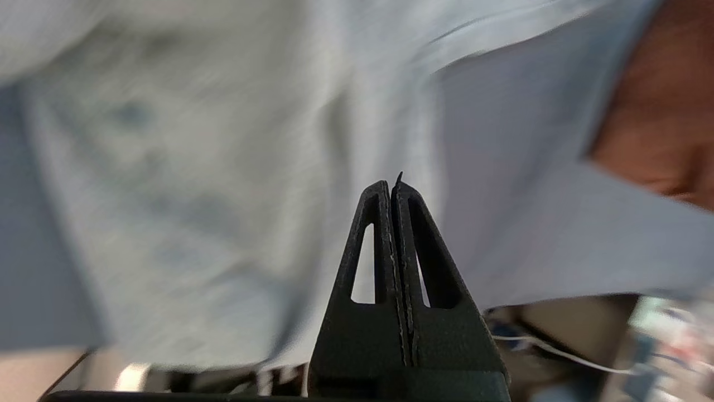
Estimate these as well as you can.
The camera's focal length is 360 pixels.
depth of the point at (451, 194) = 35.5 cm
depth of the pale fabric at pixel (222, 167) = 21.6 cm
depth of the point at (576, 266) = 57.8 cm
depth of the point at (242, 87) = 20.6 cm
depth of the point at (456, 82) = 31.3 cm
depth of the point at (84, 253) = 19.5 cm
